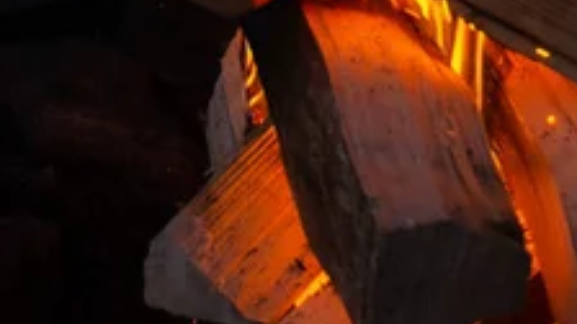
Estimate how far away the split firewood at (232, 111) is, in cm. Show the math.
Edge pixels: (248, 42), (209, 173)
Physical size ~ 8.6 cm
Size in pixels = sqrt((248 - 209)**2 + (173 - 42)**2) = 137 px
Focal length ~ 4250 px
Depth = focal length * physical size / size in pixels = 4250 * 8.6 / 137 = 266.8 cm
